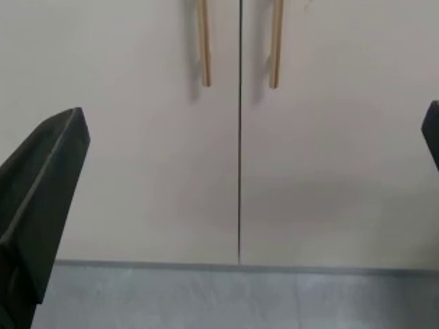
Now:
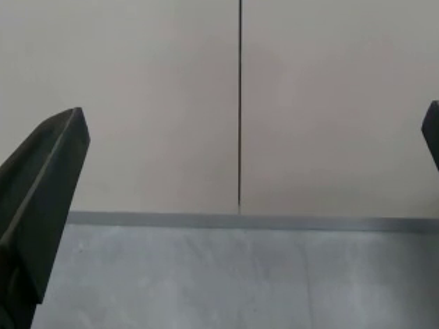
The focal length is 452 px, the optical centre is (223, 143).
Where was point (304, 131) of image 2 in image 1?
[294, 203]
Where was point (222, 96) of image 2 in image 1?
[224, 178]
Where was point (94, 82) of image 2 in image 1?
[115, 167]
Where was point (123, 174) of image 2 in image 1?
[138, 234]
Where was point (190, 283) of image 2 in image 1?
[195, 323]
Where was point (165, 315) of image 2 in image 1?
out of view
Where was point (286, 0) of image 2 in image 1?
[278, 111]
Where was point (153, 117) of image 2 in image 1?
[165, 192]
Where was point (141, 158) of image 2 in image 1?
[154, 222]
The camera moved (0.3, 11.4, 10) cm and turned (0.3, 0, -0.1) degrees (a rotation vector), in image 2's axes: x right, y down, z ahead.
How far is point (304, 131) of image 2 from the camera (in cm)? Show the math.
Match in image 1: (294, 203)
Lens distortion: small
Corrected for the turn = (294, 203) rotated by (-0.3, 0, 0.1) degrees = (294, 206)
Disparity in y = 206 - 131 = 75 px
Pixels from centre = 206 - 143 = 63 px
Depth = (focal length × move down - pixels from centre × move ahead) / disparity = (452 × 11.4 - 63 × 10) / 75 = (5152.8 - 630) / 75 = 4522.8 / 75 = 60.3 cm
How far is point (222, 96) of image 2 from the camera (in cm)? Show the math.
Match in image 1: (224, 178)
Lens distortion: small
Corrected for the turn = (224, 178) rotated by (-0.3, 0, 0.1) degrees = (224, 180)
Disparity in y = 180 - 96 = 84 px
Pixels from centre = 180 - 143 = 37 px
Depth = (focal length × move down - pixels from centre × move ahead) / disparity = (452 × 11.4 - 37 × 10) / 84 = (5152.8 - 370) / 84 = 4782.8 / 84 = 56.9 cm
